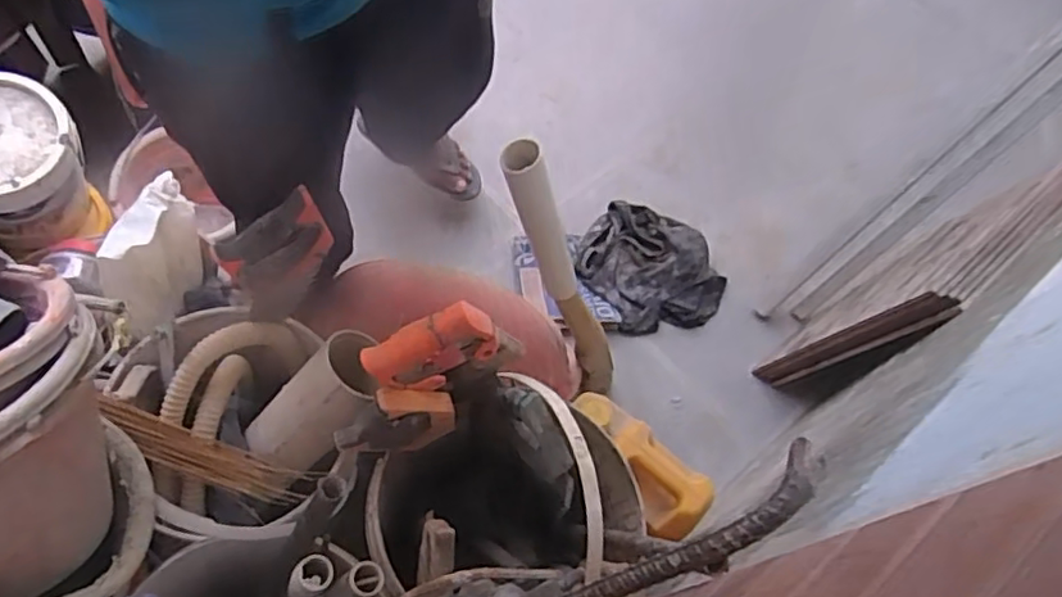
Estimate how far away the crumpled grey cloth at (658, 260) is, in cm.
134.4
